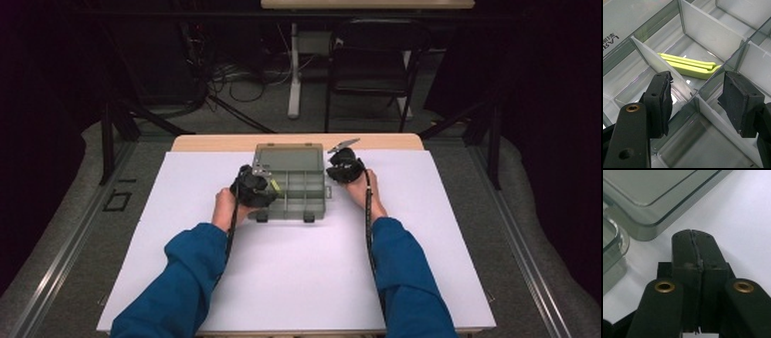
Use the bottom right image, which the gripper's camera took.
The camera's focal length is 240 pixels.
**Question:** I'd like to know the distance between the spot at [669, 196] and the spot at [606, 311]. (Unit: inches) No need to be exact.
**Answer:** Approximately 3 inches.

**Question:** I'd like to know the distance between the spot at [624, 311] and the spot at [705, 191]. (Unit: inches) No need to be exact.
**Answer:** Approximately 3 inches.

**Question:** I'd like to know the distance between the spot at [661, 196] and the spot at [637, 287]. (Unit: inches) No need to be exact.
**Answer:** Approximately 2 inches.

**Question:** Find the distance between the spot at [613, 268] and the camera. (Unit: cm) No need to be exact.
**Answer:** Approximately 11 centimeters.

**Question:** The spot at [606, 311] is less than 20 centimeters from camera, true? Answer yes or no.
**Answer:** Yes.

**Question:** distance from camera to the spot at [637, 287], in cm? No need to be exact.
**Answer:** Approximately 11 centimeters.

